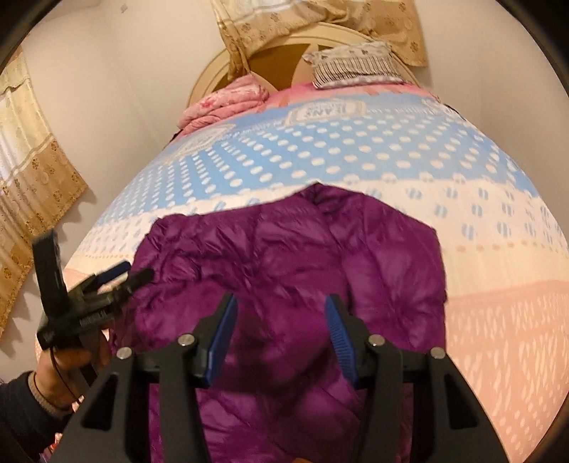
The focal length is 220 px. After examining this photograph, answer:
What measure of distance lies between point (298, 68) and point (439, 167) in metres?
1.397

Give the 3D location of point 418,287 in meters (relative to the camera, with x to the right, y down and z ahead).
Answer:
(0.131, 0.041, 0.169)

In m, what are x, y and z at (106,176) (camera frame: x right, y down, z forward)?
(-1.537, -0.598, 1.440)

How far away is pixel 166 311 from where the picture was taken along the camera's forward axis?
206 millimetres

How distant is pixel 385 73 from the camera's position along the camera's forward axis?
877 mm

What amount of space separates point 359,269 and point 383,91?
1.035 metres

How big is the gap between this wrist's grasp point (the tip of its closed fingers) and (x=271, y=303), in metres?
0.066

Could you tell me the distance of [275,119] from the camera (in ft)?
2.536

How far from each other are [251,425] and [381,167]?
1.468 feet

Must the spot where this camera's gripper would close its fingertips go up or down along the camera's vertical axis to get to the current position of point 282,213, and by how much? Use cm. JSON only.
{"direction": "up", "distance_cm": 7.2}

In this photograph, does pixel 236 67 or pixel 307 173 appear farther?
pixel 236 67

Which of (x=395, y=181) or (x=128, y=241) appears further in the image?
(x=128, y=241)

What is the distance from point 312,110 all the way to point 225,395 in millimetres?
921

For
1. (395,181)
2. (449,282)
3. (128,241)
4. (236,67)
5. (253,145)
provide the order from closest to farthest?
(449,282) < (395,181) < (128,241) < (253,145) < (236,67)

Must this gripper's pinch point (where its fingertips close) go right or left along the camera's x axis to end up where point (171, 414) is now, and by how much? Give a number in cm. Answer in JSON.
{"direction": "left", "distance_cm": 3.1}

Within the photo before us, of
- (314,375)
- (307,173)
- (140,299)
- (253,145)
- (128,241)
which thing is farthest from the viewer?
(253,145)

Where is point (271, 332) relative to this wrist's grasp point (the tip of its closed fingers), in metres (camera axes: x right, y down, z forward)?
(-0.006, 0.039, 0.046)

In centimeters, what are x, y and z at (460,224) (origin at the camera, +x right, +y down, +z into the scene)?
(26.9, -2.7, 23.6)

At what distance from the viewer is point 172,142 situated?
1.217 metres

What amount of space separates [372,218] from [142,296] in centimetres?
31.3

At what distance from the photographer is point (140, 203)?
644 millimetres

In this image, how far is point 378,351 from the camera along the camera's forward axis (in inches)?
2.63

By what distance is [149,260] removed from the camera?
30.5 cm

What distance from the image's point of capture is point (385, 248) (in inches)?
8.49

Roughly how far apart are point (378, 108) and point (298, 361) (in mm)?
811

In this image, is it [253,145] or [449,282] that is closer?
[449,282]

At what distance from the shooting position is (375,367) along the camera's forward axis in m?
0.063
